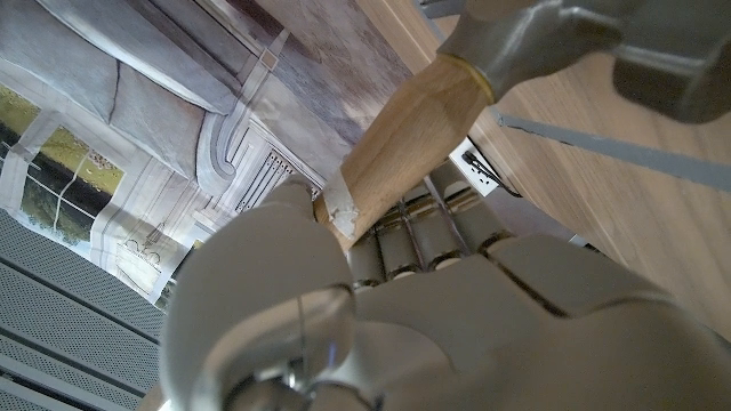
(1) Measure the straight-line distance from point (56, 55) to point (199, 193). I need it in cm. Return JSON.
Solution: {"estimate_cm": 32.1}
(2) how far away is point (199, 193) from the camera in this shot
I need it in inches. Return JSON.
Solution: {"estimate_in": 23.6}
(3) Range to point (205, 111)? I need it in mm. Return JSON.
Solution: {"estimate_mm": 512}
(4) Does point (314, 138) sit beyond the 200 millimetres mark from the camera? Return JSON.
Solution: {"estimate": true}
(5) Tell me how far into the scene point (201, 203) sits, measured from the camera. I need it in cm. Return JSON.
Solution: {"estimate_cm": 60.6}
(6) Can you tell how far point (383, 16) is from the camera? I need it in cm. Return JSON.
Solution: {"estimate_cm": 38.0}
